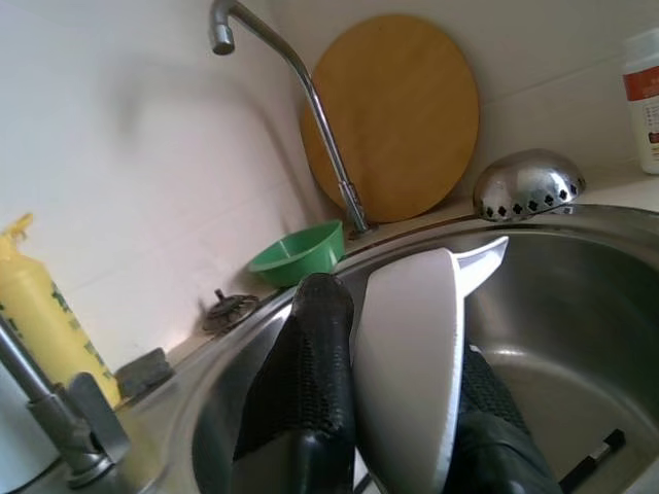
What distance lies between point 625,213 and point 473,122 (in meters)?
0.222

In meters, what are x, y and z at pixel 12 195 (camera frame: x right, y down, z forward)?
(-0.300, -0.049, 0.389)

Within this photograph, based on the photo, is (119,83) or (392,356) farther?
(119,83)

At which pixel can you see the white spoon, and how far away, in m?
(412, 360), 0.063 m

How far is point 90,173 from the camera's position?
44.4 centimetres

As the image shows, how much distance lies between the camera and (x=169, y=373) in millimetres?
431

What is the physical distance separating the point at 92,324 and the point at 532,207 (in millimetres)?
477

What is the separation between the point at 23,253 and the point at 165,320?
0.515 feet

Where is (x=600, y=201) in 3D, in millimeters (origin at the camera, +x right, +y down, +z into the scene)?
(268, -46, 414)

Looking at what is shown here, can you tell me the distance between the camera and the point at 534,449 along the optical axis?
0.061 meters

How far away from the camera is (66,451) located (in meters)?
0.302

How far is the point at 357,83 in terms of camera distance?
607 mm

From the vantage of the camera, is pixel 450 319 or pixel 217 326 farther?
pixel 217 326

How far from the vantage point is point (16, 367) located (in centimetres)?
28.5

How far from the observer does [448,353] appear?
0.200 feet

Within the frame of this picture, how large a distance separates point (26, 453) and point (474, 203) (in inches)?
19.37

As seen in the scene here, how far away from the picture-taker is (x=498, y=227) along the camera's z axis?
45.8 cm

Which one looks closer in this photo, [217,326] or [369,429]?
[369,429]
